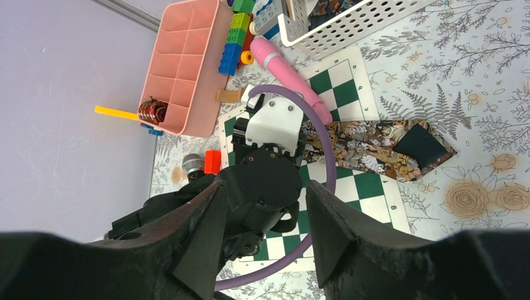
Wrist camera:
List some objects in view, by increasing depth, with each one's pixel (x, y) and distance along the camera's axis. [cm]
1. white plastic basket: [364, 19], 37.7 cm
2. patterned fabric pouch: [365, 146], 38.8 cm
3. green white checkered board: [340, 79], 43.9 cm
4. green toy block: [242, 20], 55.0 cm
5. green toy block: [236, 35], 55.1 cm
6. blue toy block: [232, 53], 55.2 cm
7. red toy block: [248, 39], 57.2 cm
8. wooden block: [223, 95], 59.4 cm
9. pink plastic organizer box: [182, 73], 63.8 cm
10. yellow plastic stick: [99, 109], 69.5 cm

